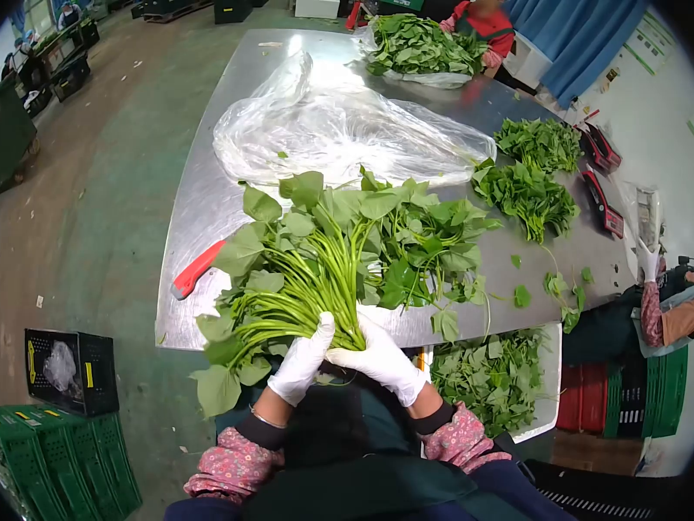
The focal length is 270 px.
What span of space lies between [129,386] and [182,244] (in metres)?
0.985

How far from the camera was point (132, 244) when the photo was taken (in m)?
1.099

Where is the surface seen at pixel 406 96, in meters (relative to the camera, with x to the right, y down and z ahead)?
(0.224, -0.602, 0.832)

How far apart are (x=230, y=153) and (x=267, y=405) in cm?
48.9

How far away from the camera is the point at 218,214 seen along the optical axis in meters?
0.492

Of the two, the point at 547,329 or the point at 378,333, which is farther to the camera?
the point at 547,329

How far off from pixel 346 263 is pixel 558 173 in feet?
3.993

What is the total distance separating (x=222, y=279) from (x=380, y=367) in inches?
12.66

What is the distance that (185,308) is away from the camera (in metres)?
0.419

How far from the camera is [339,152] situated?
0.574 m

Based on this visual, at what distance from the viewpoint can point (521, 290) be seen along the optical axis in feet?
1.825

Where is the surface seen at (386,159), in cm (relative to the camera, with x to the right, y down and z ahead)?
(9.8, -24.5, 61.2)

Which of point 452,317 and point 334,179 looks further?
point 334,179

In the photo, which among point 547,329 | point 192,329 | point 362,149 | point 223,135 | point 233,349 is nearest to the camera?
point 233,349

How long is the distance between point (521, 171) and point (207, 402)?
33.39 inches

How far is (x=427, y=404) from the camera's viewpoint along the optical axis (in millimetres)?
316

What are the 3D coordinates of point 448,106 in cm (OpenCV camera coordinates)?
(43.3, -64.5, 93.1)

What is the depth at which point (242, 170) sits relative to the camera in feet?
1.677

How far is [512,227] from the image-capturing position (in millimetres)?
671

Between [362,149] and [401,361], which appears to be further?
[362,149]

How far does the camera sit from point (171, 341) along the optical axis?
39.1 centimetres

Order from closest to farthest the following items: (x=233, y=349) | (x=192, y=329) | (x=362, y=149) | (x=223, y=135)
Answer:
(x=233, y=349) → (x=192, y=329) → (x=223, y=135) → (x=362, y=149)

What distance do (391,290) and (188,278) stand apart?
0.368 metres
